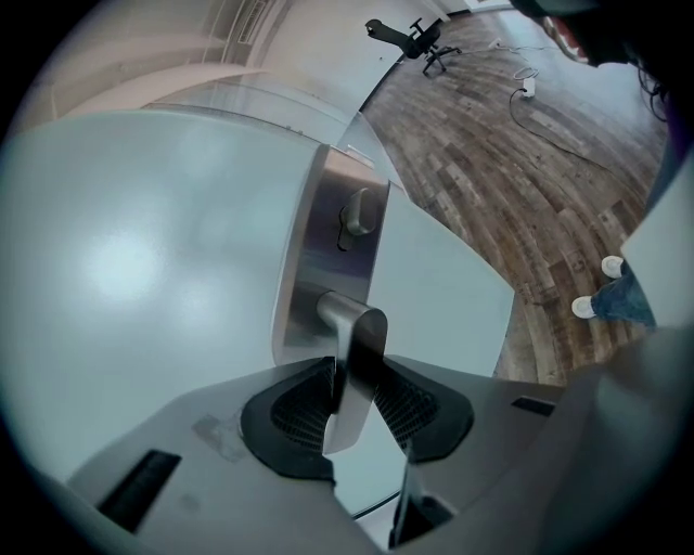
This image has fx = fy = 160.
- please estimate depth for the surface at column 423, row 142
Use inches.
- 52.7 in
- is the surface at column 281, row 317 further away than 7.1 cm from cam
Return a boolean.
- true
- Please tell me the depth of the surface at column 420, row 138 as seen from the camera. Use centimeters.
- 137.8 cm
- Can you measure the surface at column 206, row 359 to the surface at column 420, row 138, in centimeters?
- 229.7 cm
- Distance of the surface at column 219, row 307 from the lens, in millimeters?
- 361 mm
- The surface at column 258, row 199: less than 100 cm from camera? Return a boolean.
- true
